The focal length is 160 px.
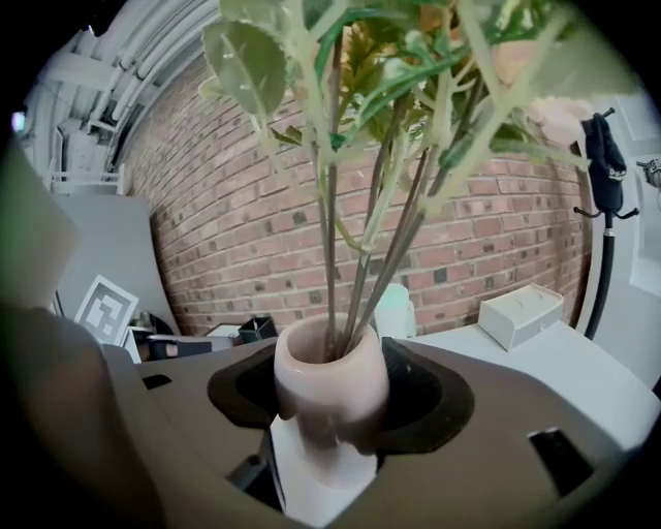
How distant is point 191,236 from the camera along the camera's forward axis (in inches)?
19.63

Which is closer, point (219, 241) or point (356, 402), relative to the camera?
point (356, 402)

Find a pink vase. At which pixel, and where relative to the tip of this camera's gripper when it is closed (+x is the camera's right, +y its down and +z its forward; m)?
(332, 389), offset (0.006, 0.007, -0.044)

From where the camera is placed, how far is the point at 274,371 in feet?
0.252

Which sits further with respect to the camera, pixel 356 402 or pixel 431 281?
pixel 431 281

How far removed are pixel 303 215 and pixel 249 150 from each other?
0.970ft

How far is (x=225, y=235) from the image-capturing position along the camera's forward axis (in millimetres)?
468

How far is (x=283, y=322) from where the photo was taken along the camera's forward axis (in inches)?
19.60

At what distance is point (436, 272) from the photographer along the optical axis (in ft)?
1.280

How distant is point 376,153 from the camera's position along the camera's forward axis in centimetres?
35.5

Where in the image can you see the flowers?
[413, 73]

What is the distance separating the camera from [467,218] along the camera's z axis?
347mm

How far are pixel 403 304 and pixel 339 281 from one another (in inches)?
7.31

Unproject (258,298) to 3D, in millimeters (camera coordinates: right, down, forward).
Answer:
(-258, 119, 495)

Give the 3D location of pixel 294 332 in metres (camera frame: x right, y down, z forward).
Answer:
(-0.025, 0.044, 0.094)

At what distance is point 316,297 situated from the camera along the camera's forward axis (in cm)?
45.8

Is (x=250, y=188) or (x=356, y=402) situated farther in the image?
(x=250, y=188)

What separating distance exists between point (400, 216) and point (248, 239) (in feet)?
1.486

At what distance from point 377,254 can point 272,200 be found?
33.8 cm

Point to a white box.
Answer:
(521,309)
